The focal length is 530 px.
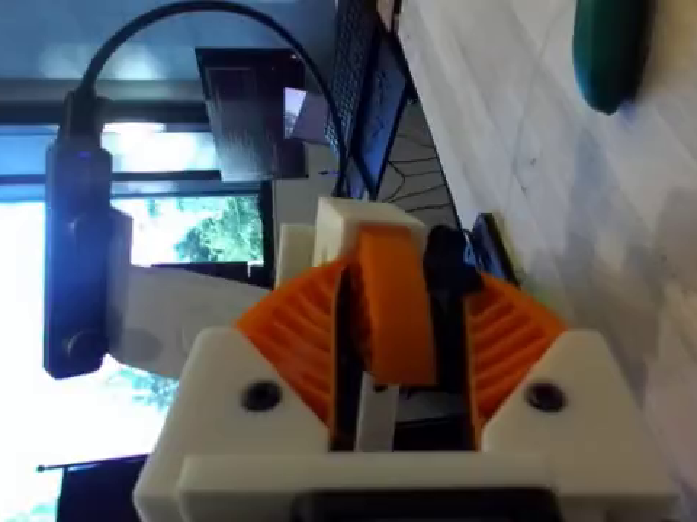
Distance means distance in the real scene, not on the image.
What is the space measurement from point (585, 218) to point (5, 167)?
3746 millimetres

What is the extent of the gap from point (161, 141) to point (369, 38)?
2708 mm

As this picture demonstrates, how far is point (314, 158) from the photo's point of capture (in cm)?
217.0

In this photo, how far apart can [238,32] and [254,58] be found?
1254mm

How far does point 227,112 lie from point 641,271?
190.2cm

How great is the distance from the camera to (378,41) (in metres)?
0.906

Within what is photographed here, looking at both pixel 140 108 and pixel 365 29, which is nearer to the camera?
pixel 365 29

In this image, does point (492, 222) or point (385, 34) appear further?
point (385, 34)

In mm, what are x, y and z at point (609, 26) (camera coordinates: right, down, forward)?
(129, -117, 251)

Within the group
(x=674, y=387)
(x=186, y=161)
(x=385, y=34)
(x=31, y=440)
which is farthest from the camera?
(x=186, y=161)

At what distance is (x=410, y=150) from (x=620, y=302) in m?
2.070

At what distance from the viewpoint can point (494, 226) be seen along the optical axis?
0.463 meters

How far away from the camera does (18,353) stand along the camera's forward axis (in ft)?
9.812

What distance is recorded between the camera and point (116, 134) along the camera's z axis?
3282mm

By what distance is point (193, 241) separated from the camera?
3.500 m

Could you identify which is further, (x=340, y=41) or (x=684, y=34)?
(x=340, y=41)

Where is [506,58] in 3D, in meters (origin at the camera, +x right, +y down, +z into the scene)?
(0.129, -0.166, 0.424)

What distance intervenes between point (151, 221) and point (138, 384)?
105.9 cm

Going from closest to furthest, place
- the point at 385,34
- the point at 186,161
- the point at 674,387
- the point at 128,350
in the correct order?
the point at 674,387
the point at 128,350
the point at 385,34
the point at 186,161

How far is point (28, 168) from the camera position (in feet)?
10.959

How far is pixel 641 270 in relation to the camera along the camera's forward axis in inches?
10.66

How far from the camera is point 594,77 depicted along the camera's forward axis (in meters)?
0.264

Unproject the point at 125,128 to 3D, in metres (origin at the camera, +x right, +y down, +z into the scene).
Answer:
(-1.318, -0.793, 3.270)
